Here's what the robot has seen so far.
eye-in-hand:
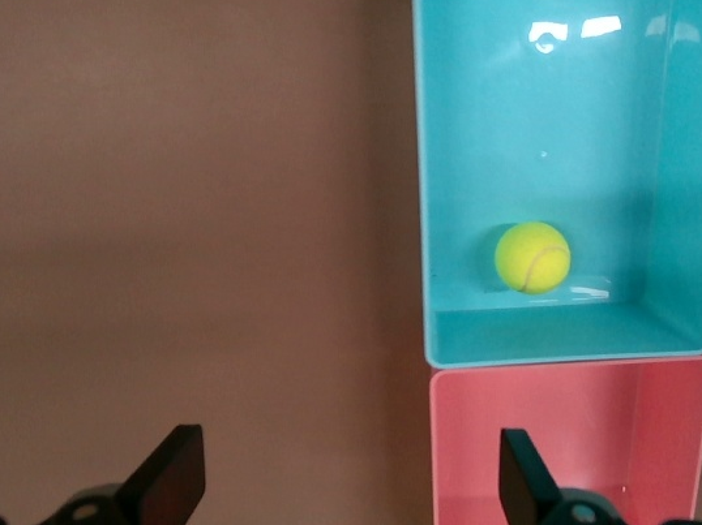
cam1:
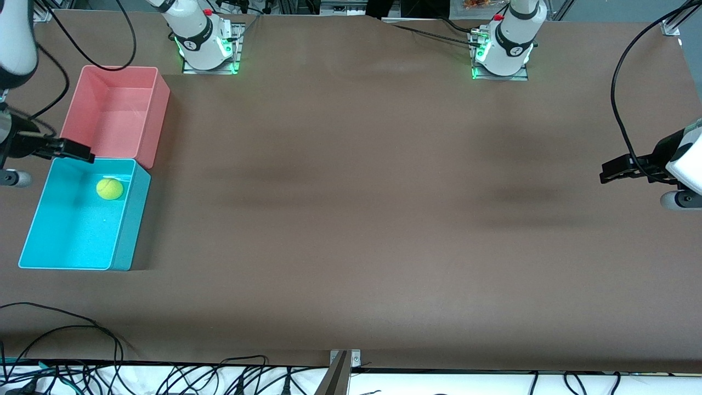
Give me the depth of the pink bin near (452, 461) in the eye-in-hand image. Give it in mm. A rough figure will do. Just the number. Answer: 553
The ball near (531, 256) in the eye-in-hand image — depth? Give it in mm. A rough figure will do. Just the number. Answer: 437
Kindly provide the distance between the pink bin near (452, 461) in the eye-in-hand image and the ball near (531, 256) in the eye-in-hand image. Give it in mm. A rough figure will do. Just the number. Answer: 260
